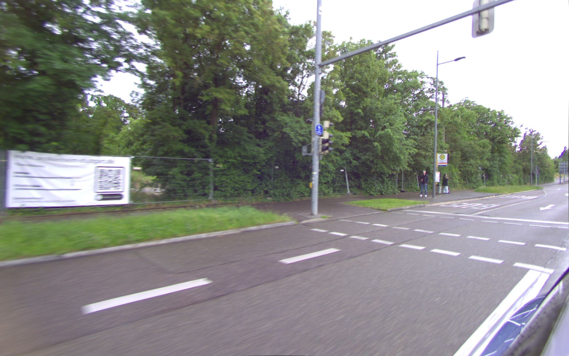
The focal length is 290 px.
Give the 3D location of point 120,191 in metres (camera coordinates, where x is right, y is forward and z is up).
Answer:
(-6.06, 11.10, -0.60)

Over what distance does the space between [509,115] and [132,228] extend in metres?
55.8

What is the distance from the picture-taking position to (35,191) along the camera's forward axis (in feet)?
31.3

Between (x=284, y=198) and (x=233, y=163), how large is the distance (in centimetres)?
342

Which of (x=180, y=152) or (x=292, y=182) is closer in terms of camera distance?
(x=180, y=152)

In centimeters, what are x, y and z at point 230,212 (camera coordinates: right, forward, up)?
(-152, 894, -112)

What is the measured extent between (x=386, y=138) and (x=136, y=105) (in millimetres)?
15316

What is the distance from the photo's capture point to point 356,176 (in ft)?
74.0

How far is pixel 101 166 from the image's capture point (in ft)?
35.1

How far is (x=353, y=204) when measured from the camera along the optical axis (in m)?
14.9

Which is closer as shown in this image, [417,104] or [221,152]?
[221,152]

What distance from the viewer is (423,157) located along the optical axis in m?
26.2

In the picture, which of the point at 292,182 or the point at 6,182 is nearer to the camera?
the point at 6,182

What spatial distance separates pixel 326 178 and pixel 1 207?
1500cm

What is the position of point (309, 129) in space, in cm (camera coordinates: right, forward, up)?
(140, 1431, 212)

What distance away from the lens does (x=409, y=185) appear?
89.0ft

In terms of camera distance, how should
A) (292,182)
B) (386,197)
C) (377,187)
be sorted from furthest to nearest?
1. (377,187)
2. (386,197)
3. (292,182)

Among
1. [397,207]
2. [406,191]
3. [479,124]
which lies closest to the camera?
[397,207]

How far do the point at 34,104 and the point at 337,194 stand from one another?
1571 centimetres

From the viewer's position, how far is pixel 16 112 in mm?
8547

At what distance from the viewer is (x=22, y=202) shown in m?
9.33

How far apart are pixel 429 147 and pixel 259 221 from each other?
73.8 feet

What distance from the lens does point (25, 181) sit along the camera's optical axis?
9.38m
